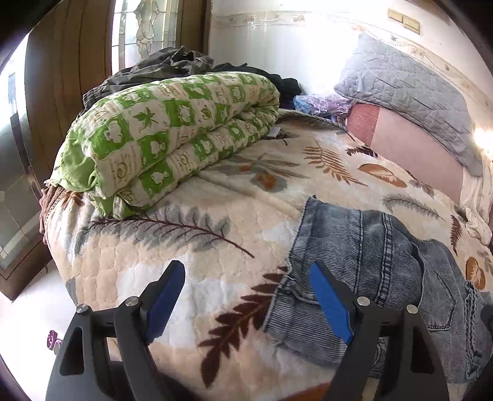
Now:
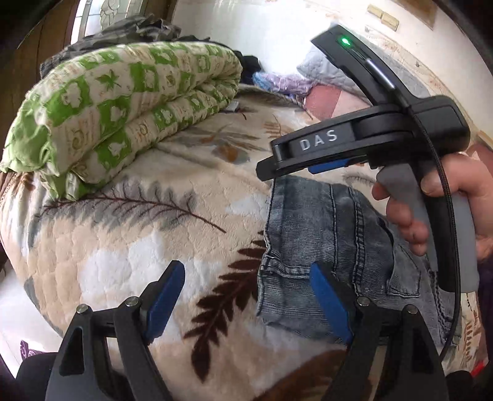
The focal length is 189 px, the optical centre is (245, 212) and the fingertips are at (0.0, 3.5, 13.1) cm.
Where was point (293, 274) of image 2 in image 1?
[308, 298]
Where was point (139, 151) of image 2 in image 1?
[181, 179]
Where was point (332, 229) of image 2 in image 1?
[356, 258]
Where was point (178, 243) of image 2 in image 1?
[208, 264]
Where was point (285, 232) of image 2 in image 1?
[308, 259]
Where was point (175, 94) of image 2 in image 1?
[213, 126]
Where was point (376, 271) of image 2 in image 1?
[399, 303]
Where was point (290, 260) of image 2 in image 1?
[308, 285]
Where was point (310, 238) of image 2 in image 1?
[332, 266]
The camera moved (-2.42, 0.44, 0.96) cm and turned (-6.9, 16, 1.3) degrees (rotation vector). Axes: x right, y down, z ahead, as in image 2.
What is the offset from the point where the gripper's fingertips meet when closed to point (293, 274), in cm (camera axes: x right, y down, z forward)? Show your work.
Match in image 1: (308, 298)
Lens distortion: too large to triangulate
Depth ≈ 12.4 cm
Right of the camera ≈ 3.3 cm
Down from the camera ≈ 4.3 cm
From the fingertips = (right, down, depth) − fingertips = (3.3, 4.3, 12.4) − (0.0, 3.5, 13.1) = (3.3, 0.8, -0.7) cm
Between the fingers? maybe
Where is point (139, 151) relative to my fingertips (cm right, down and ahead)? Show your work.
Match in image 1: (181, 179)
Lens distortion: too large to triangulate
Depth ≈ 19.9 cm
Right of the camera ≈ -13.2 cm
Down from the camera ≈ -7.5 cm
From the fingertips = (right, down, depth) − fingertips = (-13.2, -7.5, 19.9) − (0.0, 3.5, 13.1) = (-13.2, -11.0, 6.8) cm
Between the fingers? no
